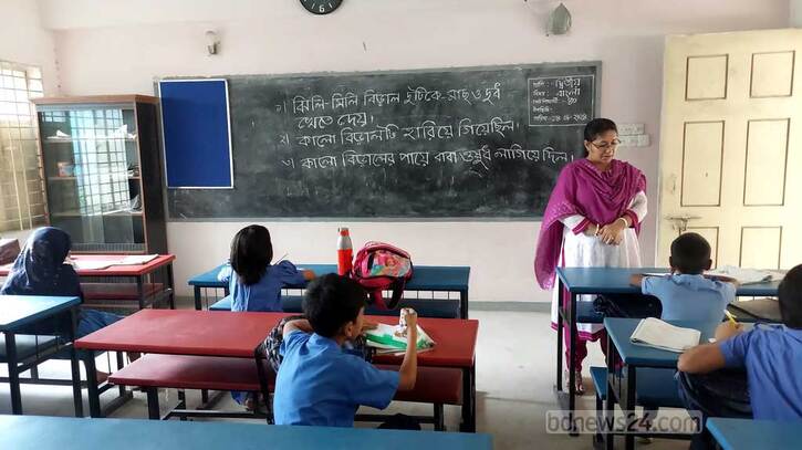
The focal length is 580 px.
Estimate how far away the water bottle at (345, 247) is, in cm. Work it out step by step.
Endpoints: (345, 227), (344, 275)
Actual size: about 23.8 cm
Apparent size = sqrt((345 - 344)^2 + (275 - 227)^2) = 48 px
Distance = focal length * actual size / apparent size = 580 * 23.8 / 48 = 287.6 cm
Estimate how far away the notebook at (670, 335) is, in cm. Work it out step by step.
Endpoints: (635, 328), (699, 343)
Actual size: about 21.7 cm
Apparent size = sqrt((699 - 635)^2 + (343 - 328)^2) = 66 px
Distance = focal length * actual size / apparent size = 580 * 21.7 / 66 = 190.7 cm
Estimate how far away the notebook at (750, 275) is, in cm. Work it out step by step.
Endpoints: (707, 272), (780, 279)
Actual size: about 35.1 cm
Apparent size = sqrt((780 - 707)^2 + (279 - 272)^2) = 73 px
Distance = focal length * actual size / apparent size = 580 * 35.1 / 73 = 278.9 cm
